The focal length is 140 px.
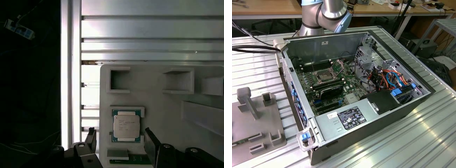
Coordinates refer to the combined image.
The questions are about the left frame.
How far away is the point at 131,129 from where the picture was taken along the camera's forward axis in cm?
22.5

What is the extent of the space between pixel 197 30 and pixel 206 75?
80mm

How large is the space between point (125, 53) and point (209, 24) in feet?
0.509

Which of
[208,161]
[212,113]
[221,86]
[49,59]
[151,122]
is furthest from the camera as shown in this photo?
[49,59]

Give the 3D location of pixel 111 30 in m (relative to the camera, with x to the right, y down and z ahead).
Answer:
(0.000, -0.100, 0.245)

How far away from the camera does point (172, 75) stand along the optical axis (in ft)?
0.777

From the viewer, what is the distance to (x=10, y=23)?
1.062 m

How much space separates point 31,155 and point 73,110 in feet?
3.772

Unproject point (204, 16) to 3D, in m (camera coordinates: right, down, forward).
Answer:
(0.163, -0.123, 0.240)

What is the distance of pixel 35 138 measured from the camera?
1094mm

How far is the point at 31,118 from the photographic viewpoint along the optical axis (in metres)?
1.085

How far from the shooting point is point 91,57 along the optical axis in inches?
9.74

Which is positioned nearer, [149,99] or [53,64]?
[149,99]

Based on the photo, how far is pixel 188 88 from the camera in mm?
204

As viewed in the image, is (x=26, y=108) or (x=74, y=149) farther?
(x=26, y=108)

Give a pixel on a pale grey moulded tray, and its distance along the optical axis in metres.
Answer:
[157,108], 0.239 metres

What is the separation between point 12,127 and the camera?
1091 millimetres

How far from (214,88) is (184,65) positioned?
60 mm
